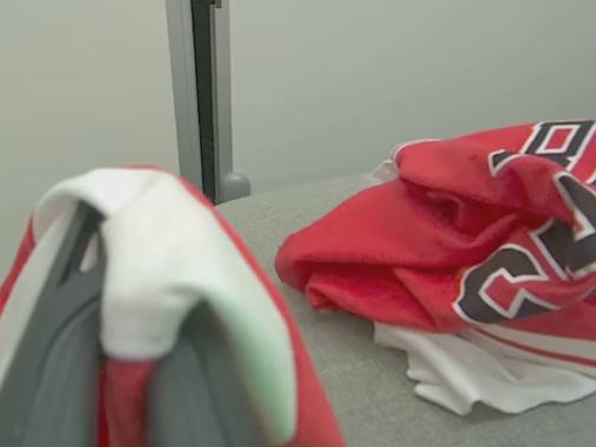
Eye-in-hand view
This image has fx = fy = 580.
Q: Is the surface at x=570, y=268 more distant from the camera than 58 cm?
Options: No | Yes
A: No
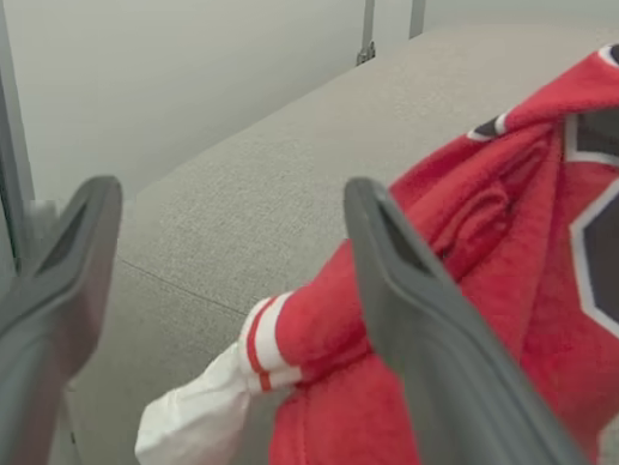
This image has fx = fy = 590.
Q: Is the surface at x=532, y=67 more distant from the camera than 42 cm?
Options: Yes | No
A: Yes
